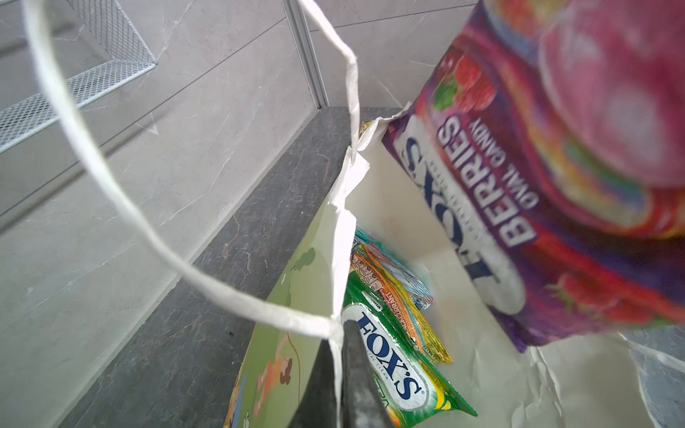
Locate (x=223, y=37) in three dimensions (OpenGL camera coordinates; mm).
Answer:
(-242, 314, -487)

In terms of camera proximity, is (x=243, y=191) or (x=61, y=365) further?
(x=243, y=191)

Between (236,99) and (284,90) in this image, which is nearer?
(236,99)

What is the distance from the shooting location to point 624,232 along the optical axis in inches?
2.60

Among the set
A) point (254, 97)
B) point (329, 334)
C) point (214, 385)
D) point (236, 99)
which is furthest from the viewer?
point (254, 97)

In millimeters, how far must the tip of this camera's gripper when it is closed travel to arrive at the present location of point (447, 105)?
106

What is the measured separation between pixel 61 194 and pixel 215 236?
22.3 cm

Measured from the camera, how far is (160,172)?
427 mm

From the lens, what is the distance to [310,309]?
10.2cm

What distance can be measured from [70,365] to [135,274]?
13.5cm

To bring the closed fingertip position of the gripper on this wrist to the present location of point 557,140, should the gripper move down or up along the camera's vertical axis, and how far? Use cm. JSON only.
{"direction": "up", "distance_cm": 6.8}

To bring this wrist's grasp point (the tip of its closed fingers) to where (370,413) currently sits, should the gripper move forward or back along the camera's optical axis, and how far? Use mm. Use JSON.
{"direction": "back", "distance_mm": 37}

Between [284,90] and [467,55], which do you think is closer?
[467,55]

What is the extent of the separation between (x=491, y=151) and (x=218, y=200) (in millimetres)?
554

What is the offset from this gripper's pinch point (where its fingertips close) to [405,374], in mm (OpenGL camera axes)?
(49, -74, -93)

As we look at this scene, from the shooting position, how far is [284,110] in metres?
0.667

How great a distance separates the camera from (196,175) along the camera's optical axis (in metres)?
0.483

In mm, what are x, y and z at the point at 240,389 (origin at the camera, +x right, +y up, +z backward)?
(-70, -120, -164)

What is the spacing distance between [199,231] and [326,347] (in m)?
0.523

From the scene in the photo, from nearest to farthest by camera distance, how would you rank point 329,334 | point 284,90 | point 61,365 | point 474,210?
1. point 329,334
2. point 474,210
3. point 61,365
4. point 284,90

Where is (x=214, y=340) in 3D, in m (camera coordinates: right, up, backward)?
(-0.193, -0.194, -0.360)

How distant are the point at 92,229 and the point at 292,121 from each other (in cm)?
48.3

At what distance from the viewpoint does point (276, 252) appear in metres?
0.437

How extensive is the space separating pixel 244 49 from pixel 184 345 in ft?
1.801

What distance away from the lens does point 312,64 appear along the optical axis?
70.5 centimetres

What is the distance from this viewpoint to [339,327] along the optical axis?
8.7cm

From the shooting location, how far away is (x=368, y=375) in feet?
0.222
